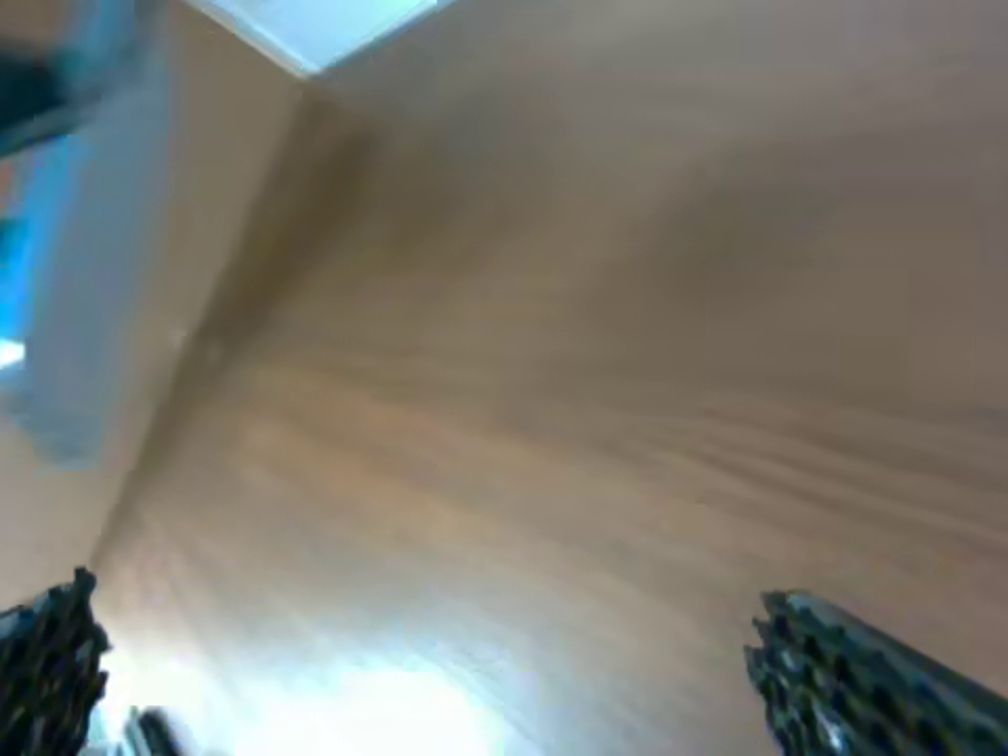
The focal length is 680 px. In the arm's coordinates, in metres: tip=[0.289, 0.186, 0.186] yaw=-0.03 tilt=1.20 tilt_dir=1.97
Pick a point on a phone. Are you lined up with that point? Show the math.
Phone: pixel (59, 250)
Where the gripper would land if it went straight down: (899, 736)
Gap right in the picture: about -0.084 m
Gap up in the picture: about 0.097 m
Picture right, in the arm's axes = (cos(yaw), sin(yaw)) = (cos(-0.03), sin(-0.03)) = (1.000, -0.030)
Picture up, in the arm's axes = (-sin(yaw), cos(yaw)) = (0.030, 1.000)
Move = gap right * picture right + gap up * picture up = -0.084 * (1.000, -0.030) + 0.097 * (0.030, 1.000) = (-0.081, 0.100) m
Target = tip + move = (0.289, 0.186) + (-0.081, 0.100) = (0.208, 0.286) m
Length of the move = sqrt((-0.081)^2 + 0.100^2) = 0.129 m
Lined up (within 0.02 m)? 0.129 >= 0.02, so no
